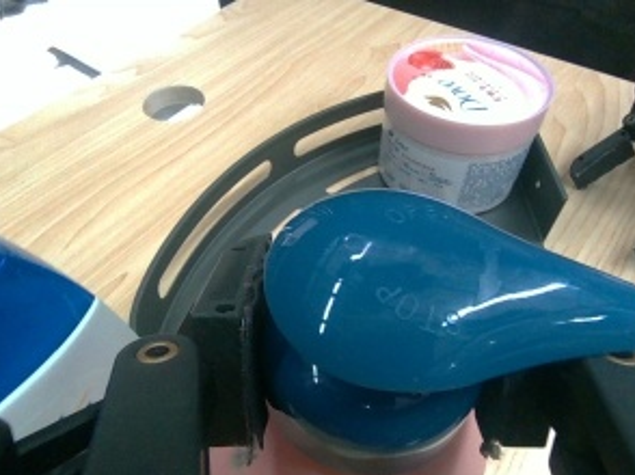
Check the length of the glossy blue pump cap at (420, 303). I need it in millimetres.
52 mm.
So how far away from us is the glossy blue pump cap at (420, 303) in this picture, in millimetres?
71 mm.
